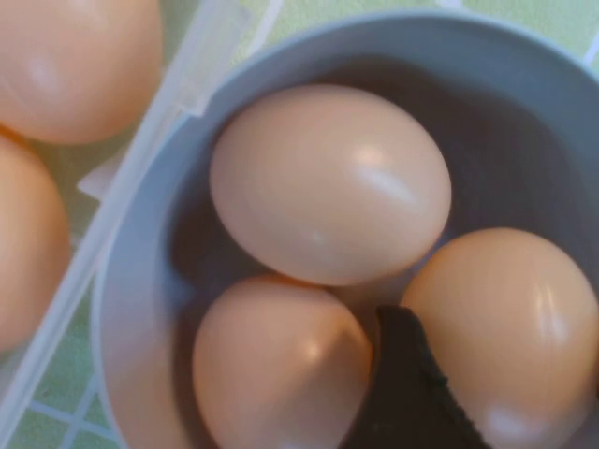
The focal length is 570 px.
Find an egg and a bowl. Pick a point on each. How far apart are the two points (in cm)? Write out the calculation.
Egg: at (510, 317), depth: about 11.3 cm
Bowl: at (524, 112), depth: about 12.8 cm
Offset across the image: about 4.4 cm
Depth offset = 12.8 - 11.3 = 1.5 cm
Straight-line distance = sqrt(offset across the image^2 + depth offset^2) = sqrt(4.4^2 + 1.5^2) = 4.6 cm
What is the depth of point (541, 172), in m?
0.14
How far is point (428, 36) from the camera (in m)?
0.11
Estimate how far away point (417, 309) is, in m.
0.12
